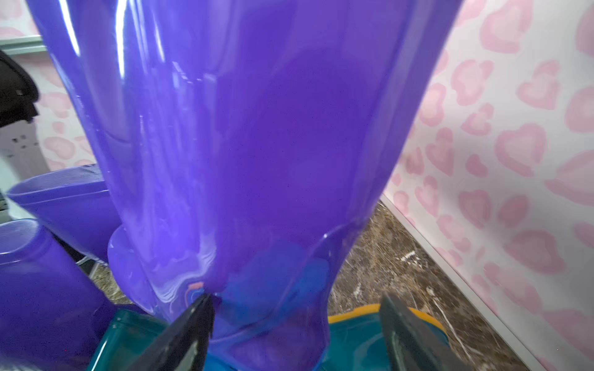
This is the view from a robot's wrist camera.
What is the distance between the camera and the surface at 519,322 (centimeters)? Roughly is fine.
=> around 32 cm
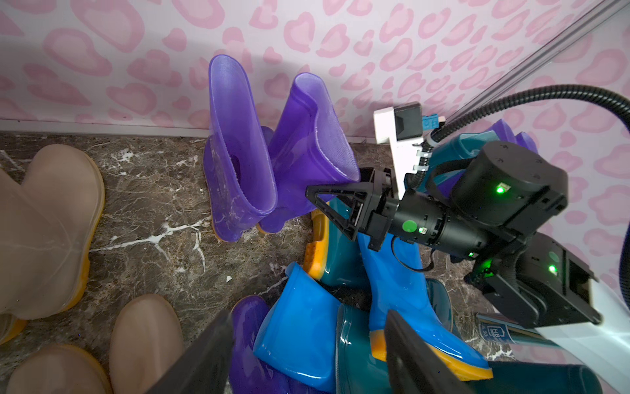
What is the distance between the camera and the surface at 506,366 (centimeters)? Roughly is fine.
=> around 38 cm
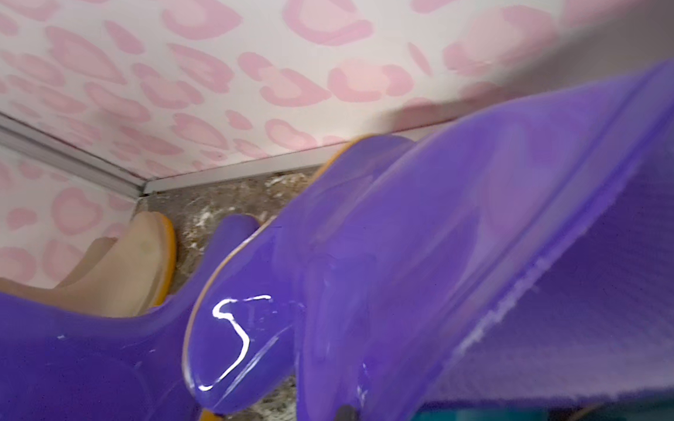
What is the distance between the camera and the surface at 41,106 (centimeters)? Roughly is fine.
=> around 52 cm
